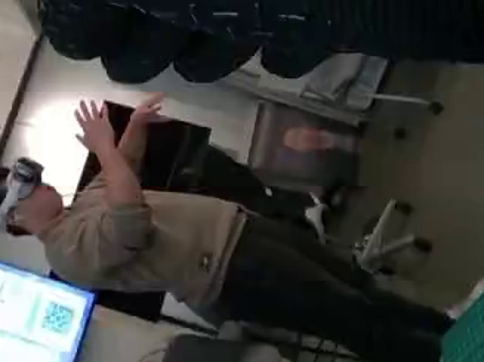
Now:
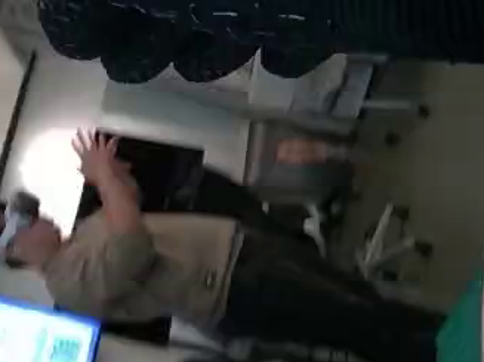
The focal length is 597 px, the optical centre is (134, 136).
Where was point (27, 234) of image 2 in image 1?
[28, 201]
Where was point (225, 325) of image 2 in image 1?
[219, 307]
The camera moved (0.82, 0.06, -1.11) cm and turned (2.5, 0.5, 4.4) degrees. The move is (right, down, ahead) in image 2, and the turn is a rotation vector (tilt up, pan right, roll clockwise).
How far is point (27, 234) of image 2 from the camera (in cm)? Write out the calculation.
Same point in image 1: (28, 201)
Lens distortion: small
With the camera's turn undone = (28, 201) rotated by (-2.5, -0.5, -4.4) degrees = (28, 236)
Shift in y = 236 − 234 = 2 px, too small to triangulate
Estimated depth ≈ 155.3 cm
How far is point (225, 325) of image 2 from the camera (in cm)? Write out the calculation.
Same point in image 1: (219, 307)
Lens distortion: small
With the camera's turn undone = (219, 307) rotated by (-2.5, -0.5, -4.4) degrees = (229, 328)
Shift in x = 229 − 225 = 4 px, too small to triangulate
Estimated depth ≈ 145.1 cm
